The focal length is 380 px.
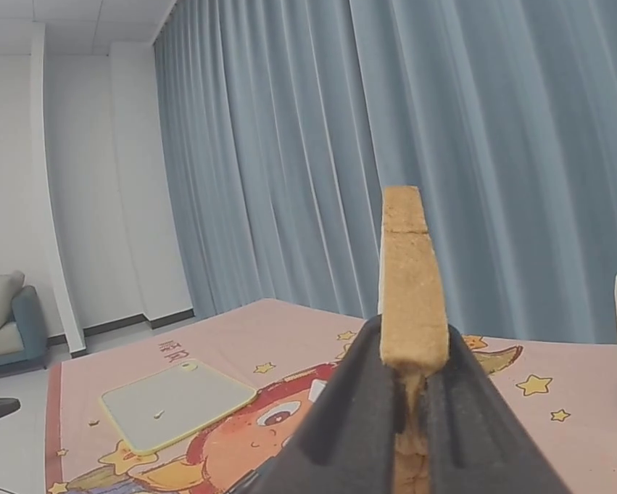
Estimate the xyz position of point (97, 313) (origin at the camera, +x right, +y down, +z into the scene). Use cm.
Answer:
(-211.5, 74.1, 382.4)

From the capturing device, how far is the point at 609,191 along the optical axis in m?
0.698

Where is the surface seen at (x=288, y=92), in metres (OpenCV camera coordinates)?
(-0.119, -0.717, 1.711)

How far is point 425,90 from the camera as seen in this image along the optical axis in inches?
41.18

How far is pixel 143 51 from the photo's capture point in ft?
12.154

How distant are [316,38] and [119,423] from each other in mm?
1415

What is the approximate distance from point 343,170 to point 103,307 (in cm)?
340.1

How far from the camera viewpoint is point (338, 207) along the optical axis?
1.554m

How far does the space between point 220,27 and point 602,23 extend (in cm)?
227.0

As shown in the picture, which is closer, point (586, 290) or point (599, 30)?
point (599, 30)

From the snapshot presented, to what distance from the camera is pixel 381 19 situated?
111.4 centimetres

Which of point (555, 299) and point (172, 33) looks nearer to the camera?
point (555, 299)

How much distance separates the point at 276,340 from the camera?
2.614 feet

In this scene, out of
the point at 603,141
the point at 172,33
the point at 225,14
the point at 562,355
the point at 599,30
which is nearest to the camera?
the point at 562,355

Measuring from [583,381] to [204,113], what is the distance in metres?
2.749

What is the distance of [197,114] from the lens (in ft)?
9.146

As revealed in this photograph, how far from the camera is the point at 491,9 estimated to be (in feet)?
2.603

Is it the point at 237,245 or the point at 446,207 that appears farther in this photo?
the point at 237,245

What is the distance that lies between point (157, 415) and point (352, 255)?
1.068 m

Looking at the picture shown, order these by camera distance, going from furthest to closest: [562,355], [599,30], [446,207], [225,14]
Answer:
1. [225,14]
2. [446,207]
3. [599,30]
4. [562,355]

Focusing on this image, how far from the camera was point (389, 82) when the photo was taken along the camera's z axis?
115.2 cm

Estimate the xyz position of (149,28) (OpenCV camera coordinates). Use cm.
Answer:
(-174.5, -206.1, 340.2)

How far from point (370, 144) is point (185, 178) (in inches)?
96.49
